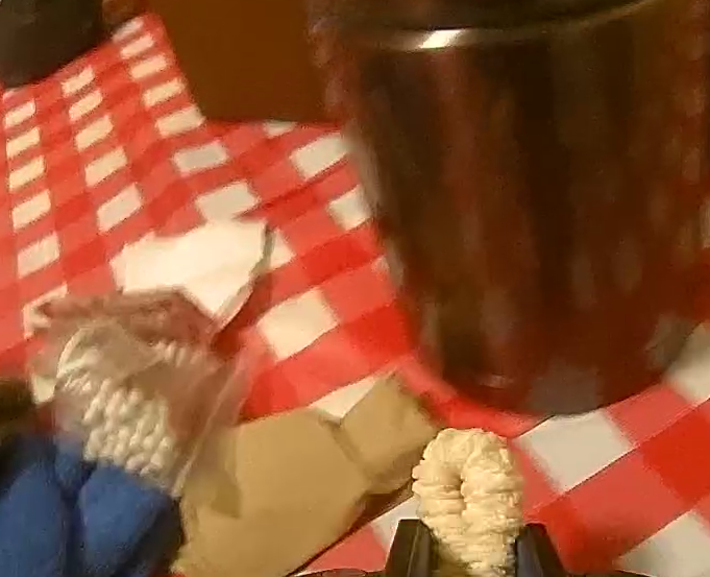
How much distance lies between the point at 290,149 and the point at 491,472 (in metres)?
0.304

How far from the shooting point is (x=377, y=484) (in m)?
0.239

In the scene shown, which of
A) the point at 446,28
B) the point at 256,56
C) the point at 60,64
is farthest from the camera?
the point at 60,64

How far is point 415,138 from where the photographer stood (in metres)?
0.194

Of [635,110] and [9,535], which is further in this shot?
[9,535]

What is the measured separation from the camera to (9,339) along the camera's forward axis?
1.212 feet

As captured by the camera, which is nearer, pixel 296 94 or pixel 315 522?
pixel 315 522

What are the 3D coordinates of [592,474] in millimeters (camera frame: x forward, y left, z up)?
(231, -74, -58)

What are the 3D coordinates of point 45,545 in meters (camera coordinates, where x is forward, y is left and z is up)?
(0.226, 0.101, -0.079)

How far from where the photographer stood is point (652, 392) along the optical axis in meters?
0.246

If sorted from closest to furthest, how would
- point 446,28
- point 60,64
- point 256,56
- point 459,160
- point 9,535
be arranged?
point 446,28
point 459,160
point 9,535
point 256,56
point 60,64

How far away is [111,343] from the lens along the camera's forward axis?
27.5 centimetres

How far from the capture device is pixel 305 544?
0.771 feet

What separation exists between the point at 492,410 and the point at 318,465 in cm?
6.2

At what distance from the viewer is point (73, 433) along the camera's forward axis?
0.832 ft

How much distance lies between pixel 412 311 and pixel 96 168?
0.953ft

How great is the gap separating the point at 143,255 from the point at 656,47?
277mm

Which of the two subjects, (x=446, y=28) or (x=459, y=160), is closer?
(x=446, y=28)

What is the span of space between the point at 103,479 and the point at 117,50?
1.487 ft

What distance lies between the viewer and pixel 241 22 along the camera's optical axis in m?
0.391

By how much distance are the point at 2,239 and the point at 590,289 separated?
366mm

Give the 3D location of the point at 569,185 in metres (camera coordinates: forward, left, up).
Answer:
(0.189, -0.053, 0.026)

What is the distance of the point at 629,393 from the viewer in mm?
246
